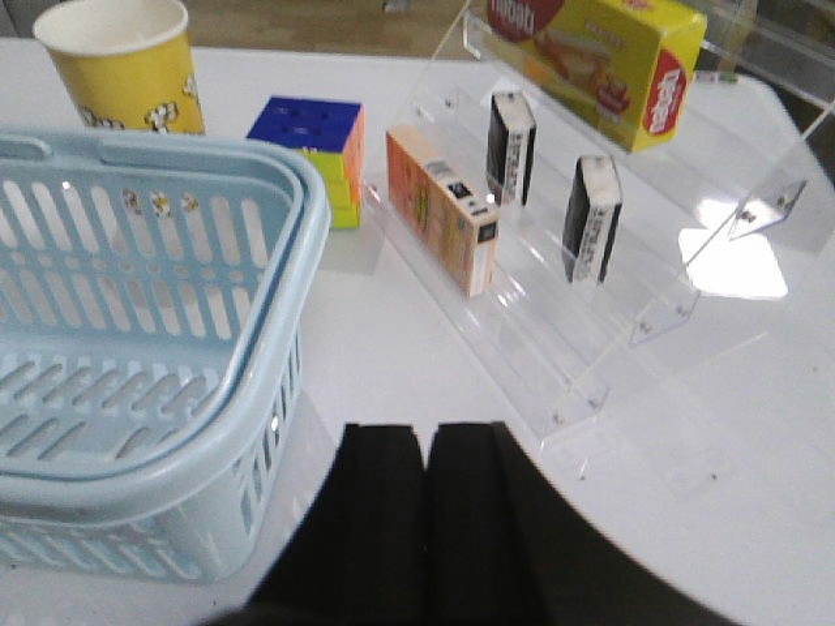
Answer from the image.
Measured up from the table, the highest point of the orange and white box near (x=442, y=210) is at 8.8cm.
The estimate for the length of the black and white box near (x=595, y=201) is 8.4cm.
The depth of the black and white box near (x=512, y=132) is 46.5cm.
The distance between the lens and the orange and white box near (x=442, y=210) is 52.3cm.
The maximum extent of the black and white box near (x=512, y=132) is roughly 8.3cm.
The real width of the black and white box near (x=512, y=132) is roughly 3.5cm.
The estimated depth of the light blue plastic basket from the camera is 44.8cm.
